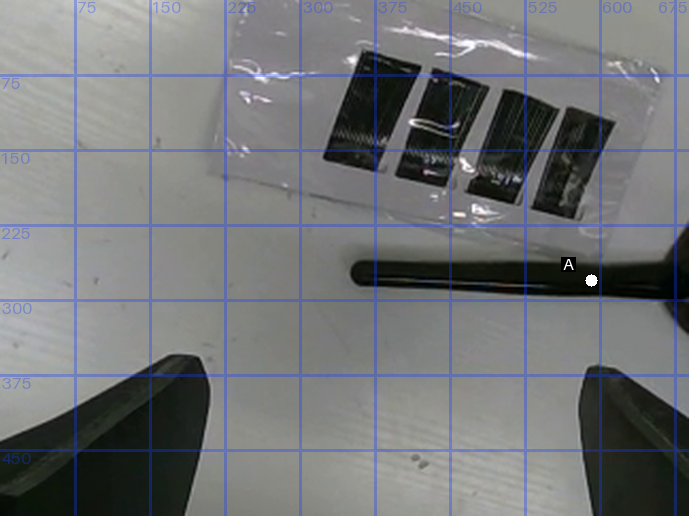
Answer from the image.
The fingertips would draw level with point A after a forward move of 14.5 centimeters.
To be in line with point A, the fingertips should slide 7.7 centimeters right.
